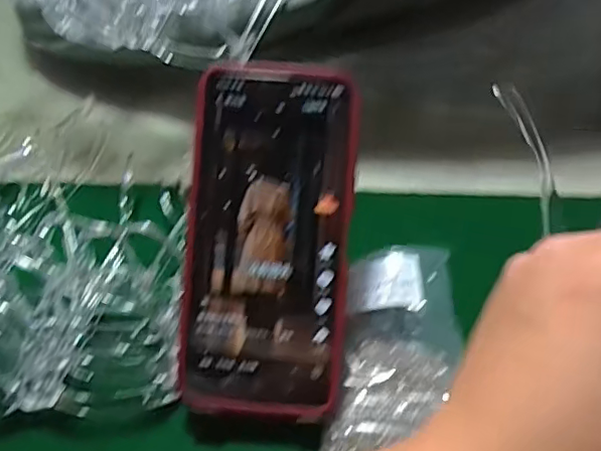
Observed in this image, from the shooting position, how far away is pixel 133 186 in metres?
0.400

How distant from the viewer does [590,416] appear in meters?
0.138

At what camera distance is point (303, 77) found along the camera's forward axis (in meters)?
0.292

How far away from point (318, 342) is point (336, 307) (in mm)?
20

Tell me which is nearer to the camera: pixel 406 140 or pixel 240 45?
pixel 240 45

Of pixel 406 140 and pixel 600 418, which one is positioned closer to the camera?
pixel 600 418

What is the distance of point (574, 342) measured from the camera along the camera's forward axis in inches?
5.60

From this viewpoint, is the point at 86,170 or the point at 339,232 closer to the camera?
the point at 339,232

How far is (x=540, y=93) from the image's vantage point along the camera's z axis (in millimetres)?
436

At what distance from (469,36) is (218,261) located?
0.257 m

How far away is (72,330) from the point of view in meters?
0.319

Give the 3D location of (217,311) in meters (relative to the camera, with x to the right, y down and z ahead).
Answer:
(-0.041, 0.043, 0.291)

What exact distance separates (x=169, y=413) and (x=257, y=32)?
0.226 m

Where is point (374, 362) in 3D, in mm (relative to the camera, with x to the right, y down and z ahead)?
(39, 72, 307)

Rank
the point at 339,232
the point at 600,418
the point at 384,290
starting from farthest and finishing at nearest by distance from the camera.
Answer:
1. the point at 384,290
2. the point at 339,232
3. the point at 600,418

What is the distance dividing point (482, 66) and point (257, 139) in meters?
0.223

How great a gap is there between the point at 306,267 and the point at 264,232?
2.7 cm

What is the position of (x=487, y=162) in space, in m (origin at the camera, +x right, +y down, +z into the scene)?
(0.140, -0.047, 0.436)

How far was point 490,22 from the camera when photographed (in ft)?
1.350

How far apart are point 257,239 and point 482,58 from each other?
24.3 cm

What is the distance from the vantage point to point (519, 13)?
40.7 centimetres

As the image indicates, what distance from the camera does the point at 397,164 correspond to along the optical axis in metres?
0.428

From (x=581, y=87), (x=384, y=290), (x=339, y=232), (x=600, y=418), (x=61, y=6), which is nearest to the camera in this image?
(x=600, y=418)
